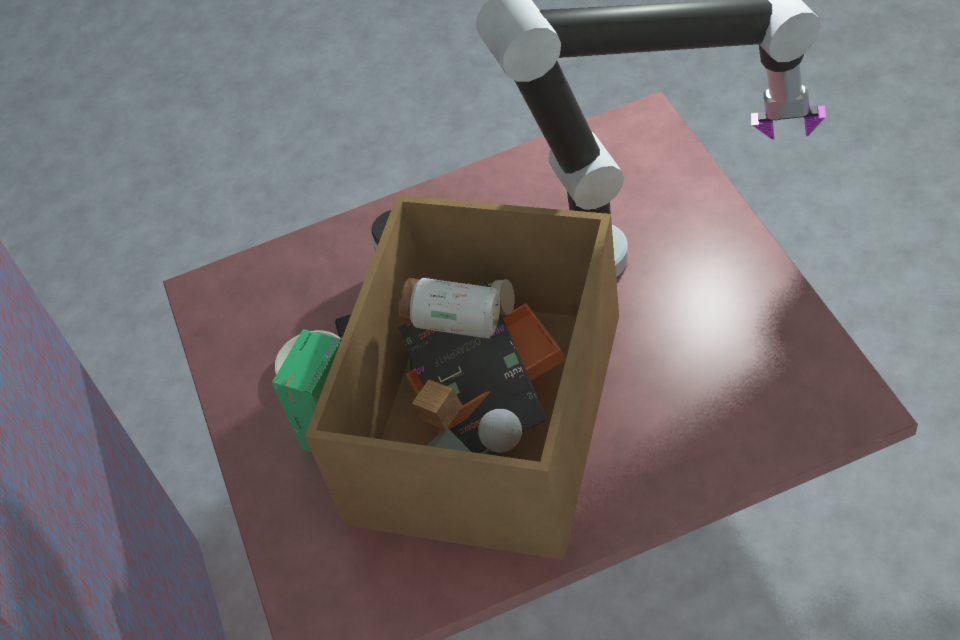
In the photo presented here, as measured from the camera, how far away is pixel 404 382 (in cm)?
181.0

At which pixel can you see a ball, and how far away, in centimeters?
(500, 430), 160.8 centimeters

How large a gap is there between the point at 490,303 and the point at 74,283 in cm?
177.2

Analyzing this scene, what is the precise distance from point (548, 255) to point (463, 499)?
390 mm

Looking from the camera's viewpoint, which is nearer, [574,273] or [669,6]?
[669,6]

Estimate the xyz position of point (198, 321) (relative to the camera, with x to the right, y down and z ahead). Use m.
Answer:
(-0.435, 0.002, 1.940)

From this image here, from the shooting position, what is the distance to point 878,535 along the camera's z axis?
2.38 m

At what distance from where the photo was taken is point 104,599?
1.61 m

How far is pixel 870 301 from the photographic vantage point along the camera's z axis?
2.71 metres

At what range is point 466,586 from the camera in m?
1.60

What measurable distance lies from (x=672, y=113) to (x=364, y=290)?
711 mm

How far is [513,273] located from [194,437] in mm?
1200

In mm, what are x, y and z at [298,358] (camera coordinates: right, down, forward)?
(-239, 51, 1655)

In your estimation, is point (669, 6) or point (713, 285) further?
point (713, 285)

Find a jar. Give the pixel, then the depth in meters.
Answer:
[450, 307], 1.623 meters

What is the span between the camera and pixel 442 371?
1701 mm

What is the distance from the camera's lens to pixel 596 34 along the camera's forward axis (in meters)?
1.54

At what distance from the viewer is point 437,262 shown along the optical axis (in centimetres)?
182.0

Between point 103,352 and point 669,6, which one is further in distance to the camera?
point 103,352
